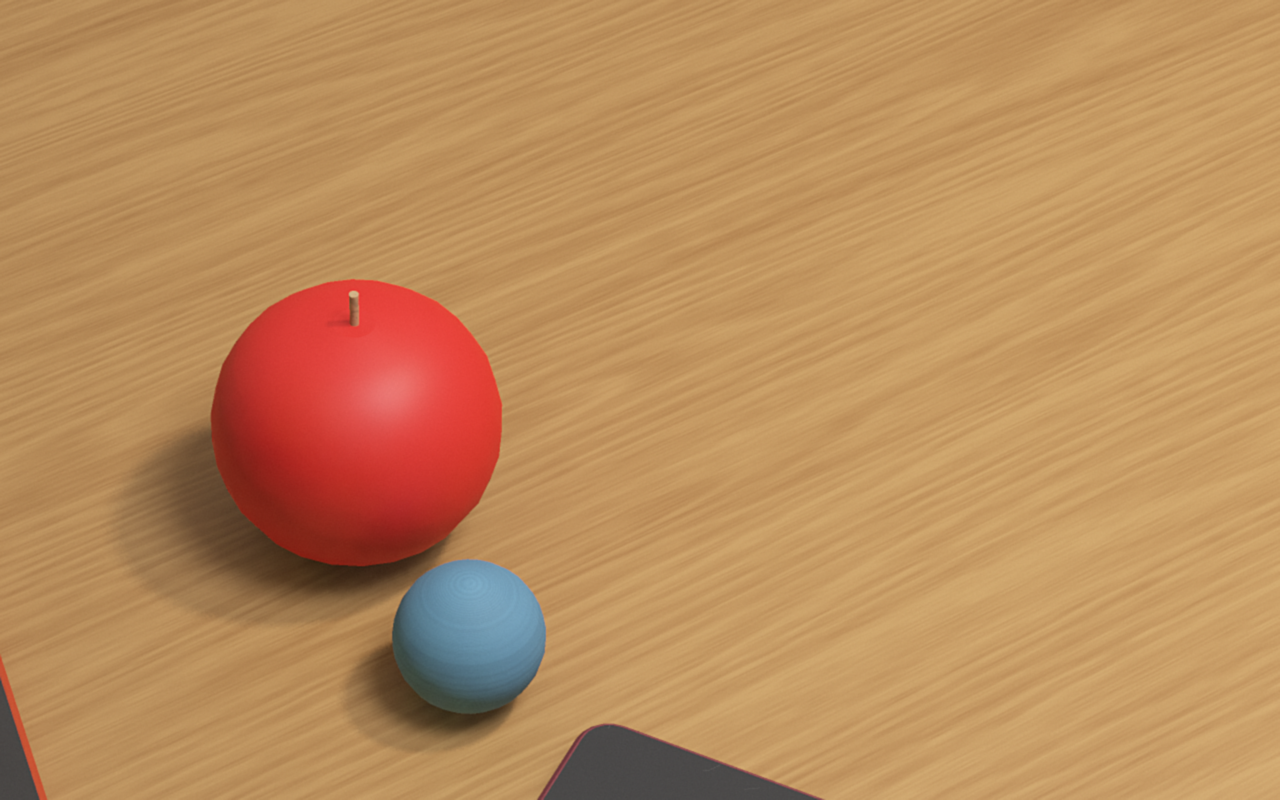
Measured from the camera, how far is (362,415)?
3.244 feet

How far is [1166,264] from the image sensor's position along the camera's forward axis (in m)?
1.138

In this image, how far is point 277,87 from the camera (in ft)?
3.889

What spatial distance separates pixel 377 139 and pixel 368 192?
0.025 meters

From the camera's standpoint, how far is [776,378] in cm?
109.7

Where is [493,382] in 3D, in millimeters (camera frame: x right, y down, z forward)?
(-39, -5, 1019)

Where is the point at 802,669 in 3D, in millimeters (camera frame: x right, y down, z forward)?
(43, 71, 1015)

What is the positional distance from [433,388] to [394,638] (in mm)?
66

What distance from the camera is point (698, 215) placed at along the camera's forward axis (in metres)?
1.148

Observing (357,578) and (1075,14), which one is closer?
(357,578)

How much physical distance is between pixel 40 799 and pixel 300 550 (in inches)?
3.91

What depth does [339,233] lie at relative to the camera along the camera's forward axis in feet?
3.729

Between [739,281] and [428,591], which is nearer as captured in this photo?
[428,591]

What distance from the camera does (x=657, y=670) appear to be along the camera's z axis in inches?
39.90

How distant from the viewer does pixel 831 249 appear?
3.735 feet

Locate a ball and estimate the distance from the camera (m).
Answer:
[469,636], 0.973 m

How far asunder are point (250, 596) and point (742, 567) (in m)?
0.133

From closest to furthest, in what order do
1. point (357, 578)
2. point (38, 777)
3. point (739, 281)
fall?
point (38, 777)
point (357, 578)
point (739, 281)
